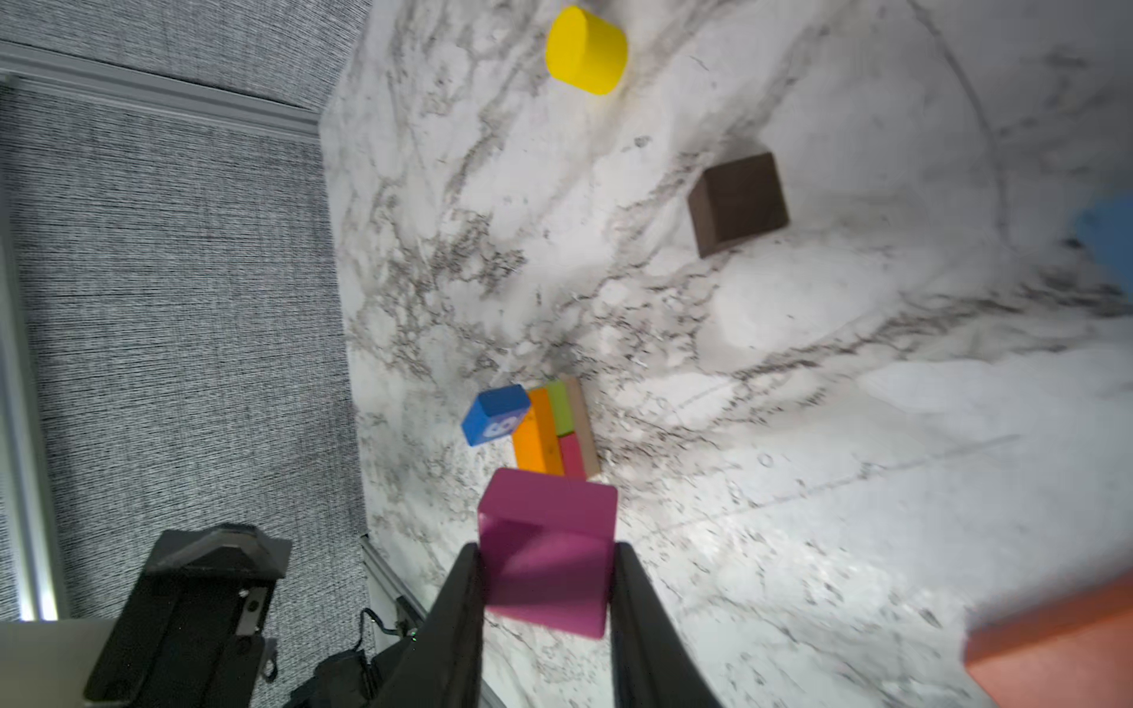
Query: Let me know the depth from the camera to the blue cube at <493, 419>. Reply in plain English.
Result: Somewhere near 20.8 centimeters.
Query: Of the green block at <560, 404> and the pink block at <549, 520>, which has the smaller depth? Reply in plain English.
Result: The nearer one is the pink block.
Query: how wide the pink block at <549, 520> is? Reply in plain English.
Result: Around 2.8 centimeters, I'd say.
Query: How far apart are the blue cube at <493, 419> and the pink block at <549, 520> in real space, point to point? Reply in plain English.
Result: My estimate is 12.8 centimeters.
